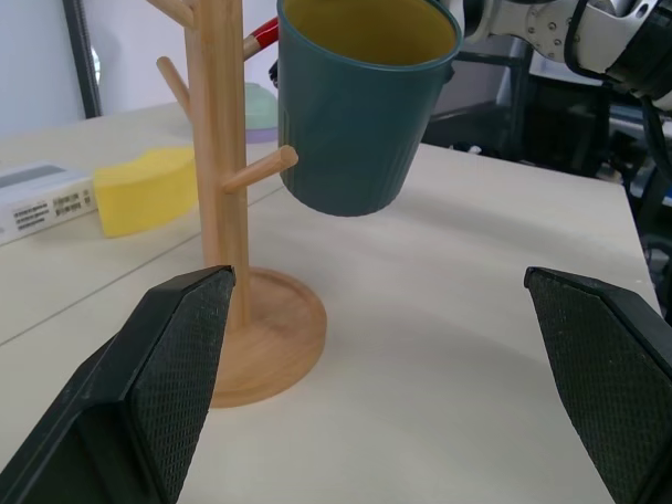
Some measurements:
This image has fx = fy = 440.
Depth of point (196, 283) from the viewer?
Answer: 83 mm
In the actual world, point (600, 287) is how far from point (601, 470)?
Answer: 32 mm
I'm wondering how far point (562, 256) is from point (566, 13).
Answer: 236 mm
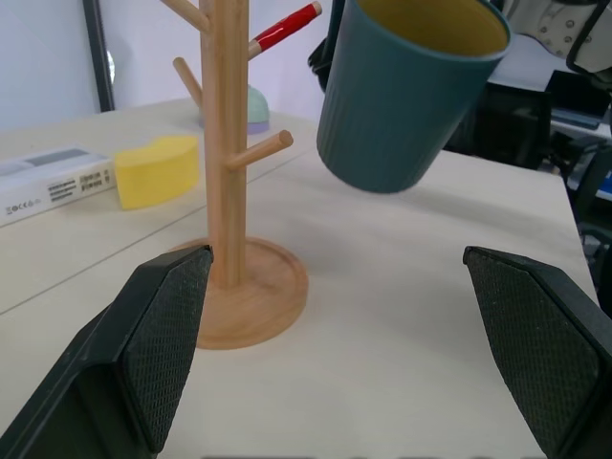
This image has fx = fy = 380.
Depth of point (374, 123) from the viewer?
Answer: 201 mm
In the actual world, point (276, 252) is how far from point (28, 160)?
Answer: 295 mm
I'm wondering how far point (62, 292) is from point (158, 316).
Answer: 270 mm
